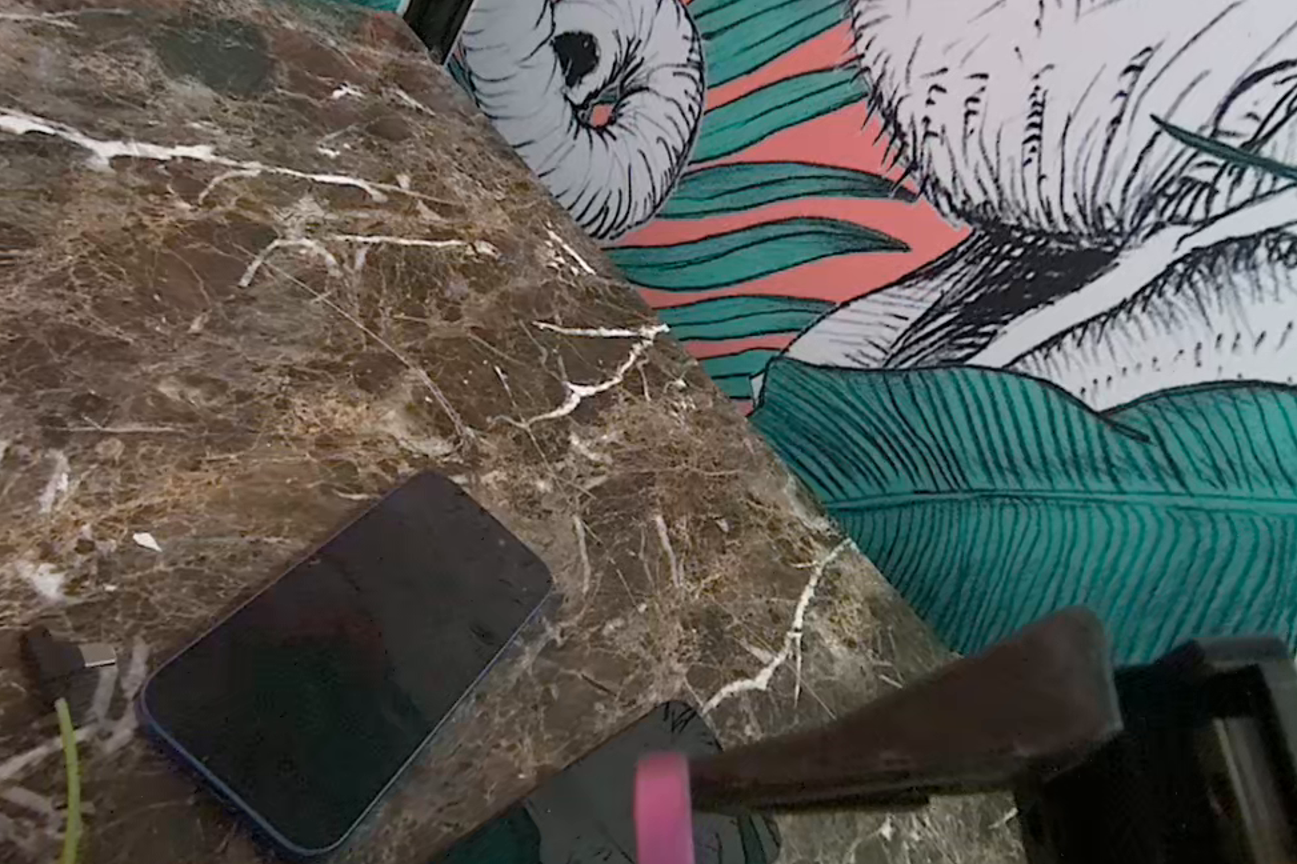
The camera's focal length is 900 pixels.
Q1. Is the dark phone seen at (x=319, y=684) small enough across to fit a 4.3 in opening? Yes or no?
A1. yes

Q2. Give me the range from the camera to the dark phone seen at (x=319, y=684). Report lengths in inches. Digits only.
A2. 11.2

